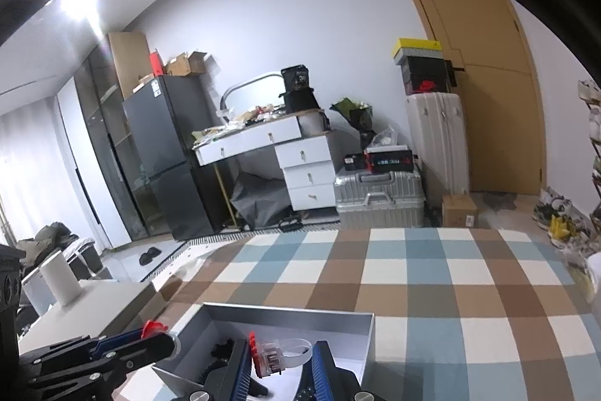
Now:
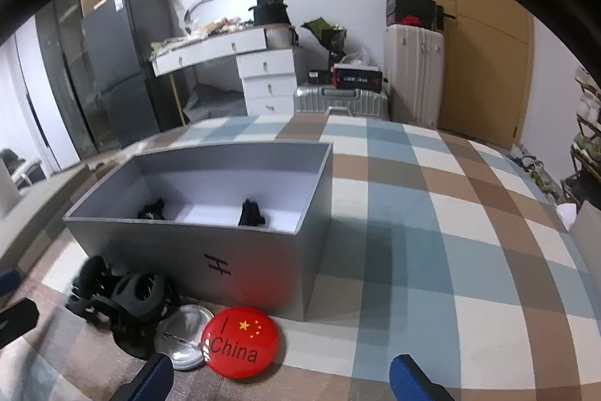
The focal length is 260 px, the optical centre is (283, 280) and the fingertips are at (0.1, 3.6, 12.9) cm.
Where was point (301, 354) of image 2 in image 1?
out of view
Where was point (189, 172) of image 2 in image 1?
[254, 324]
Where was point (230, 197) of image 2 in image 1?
[291, 345]
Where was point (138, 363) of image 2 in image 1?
out of view
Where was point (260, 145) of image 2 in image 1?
[316, 309]
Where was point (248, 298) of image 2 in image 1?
out of view
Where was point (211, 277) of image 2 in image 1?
out of view
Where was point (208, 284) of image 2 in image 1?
out of view
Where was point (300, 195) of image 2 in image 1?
[354, 357]
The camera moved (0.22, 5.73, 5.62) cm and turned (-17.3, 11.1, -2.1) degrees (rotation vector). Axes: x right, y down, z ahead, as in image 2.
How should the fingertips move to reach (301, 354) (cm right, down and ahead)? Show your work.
In image 1: out of view, so can't triangulate
Estimated depth: about 13.3 cm
Right of the camera = (x - centre x) * depth / focal length = (301 - 283) * 13.3 / 260 = 0.9 cm
Down from the camera = (y - centre y) * depth / focal length = (354 - 280) * 13.3 / 260 = 3.8 cm
Offset = (right, down, depth) - fingertips = (0.9, 3.8, 13.3) - (0.1, 3.6, 12.9) = (0.8, 0.2, 0.4) cm
Would the fingertips close on that exact spot? yes
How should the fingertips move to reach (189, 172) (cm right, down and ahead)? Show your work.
In image 1: (254, 324)
Lens distortion: too large to triangulate
Estimated depth: about 19.9 cm
Right of the camera: about -8.1 cm
Down from the camera: about -9.4 cm
Offset = (right, down, depth) - fingertips = (-8.1, -9.4, 19.9) - (0.1, 3.6, 12.9) = (-8.2, -13.0, 7.0) cm
Would the fingertips close on that exact spot? no
